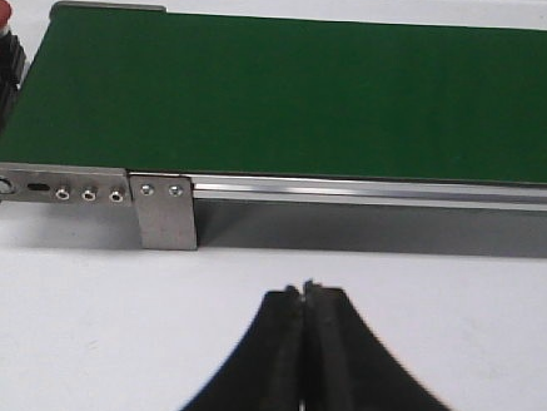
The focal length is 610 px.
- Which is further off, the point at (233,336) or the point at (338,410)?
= point at (233,336)
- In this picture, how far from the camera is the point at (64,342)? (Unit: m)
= 0.353
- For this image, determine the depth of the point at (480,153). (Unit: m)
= 0.358
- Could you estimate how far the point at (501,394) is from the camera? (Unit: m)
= 0.341
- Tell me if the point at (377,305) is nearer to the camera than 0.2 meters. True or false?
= false
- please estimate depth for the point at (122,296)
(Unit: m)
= 0.372
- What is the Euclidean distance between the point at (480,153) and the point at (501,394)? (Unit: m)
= 0.136
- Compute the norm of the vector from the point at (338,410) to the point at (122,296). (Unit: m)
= 0.311
